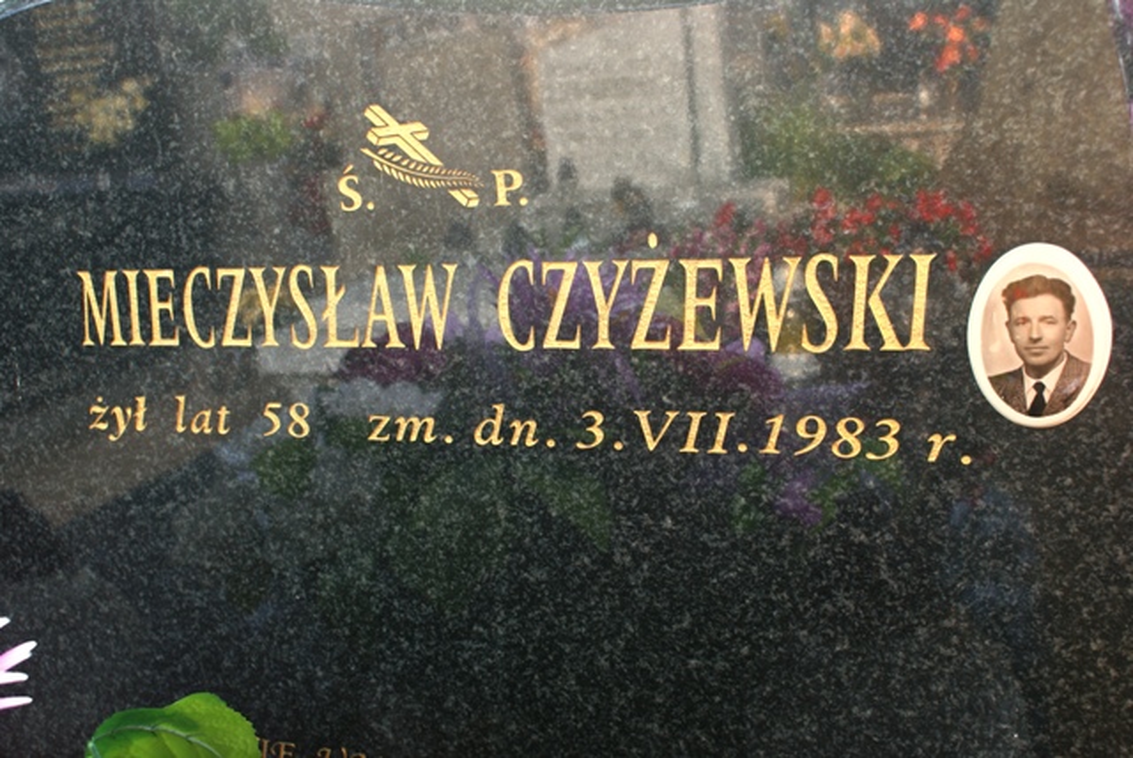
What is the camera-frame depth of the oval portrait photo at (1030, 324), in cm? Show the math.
Edges: (1040, 242), (1040, 428)
True size parallel to the image plane ~ 11.3 cm
Apparent size = 428 - 242 = 186 px
Focal length ~ 1320 px
Distance from the camera = focal length * true size / apparent size = 1320 * 11.3 / 186 = 80.2 cm
